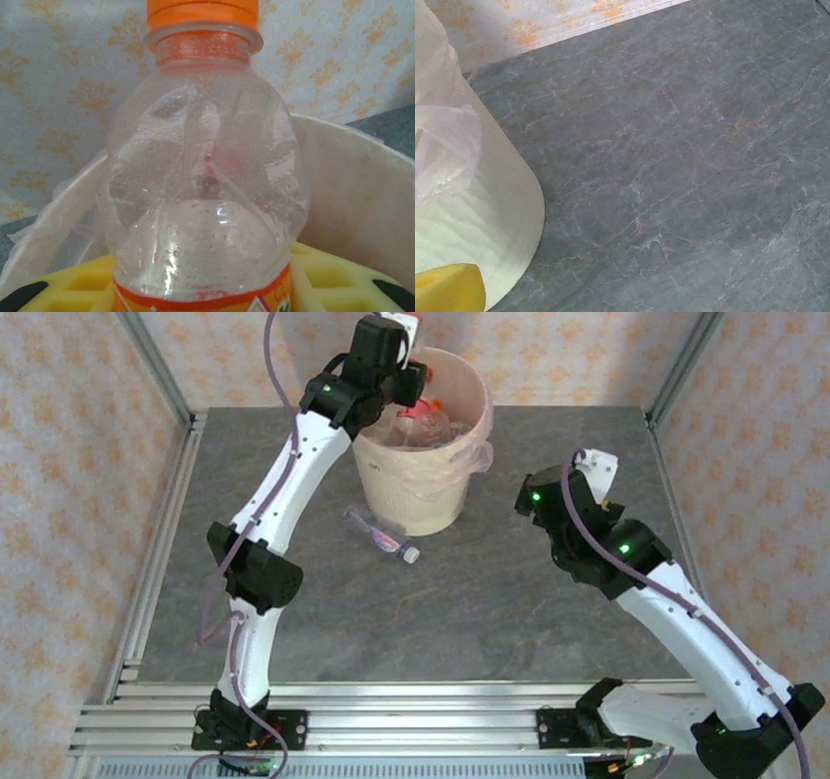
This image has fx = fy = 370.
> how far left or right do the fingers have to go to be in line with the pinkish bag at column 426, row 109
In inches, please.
left by 5.7 inches
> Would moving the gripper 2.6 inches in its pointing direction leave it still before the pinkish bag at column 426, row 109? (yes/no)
yes
